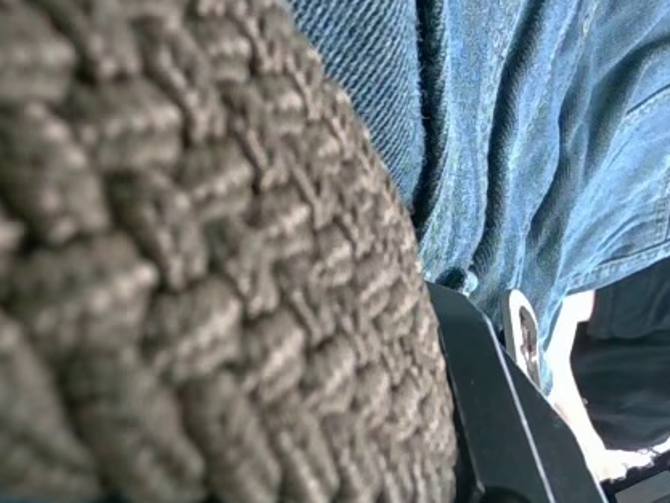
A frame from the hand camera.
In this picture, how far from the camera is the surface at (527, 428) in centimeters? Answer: 6.4
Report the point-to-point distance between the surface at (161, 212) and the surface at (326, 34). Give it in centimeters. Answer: 3.7
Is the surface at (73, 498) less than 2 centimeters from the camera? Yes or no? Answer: No
